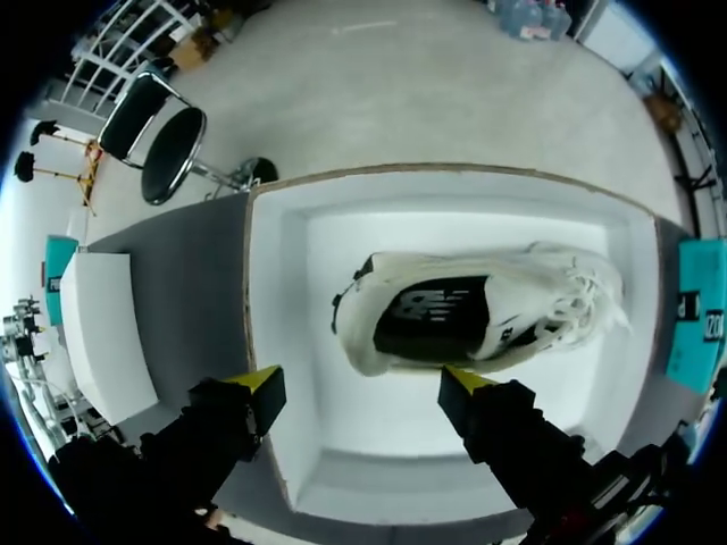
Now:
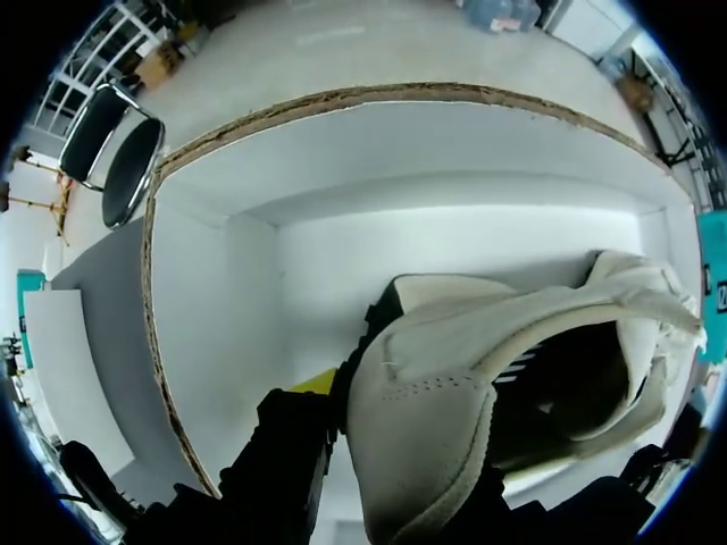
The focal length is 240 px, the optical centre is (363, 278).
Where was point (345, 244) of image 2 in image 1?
[356, 237]
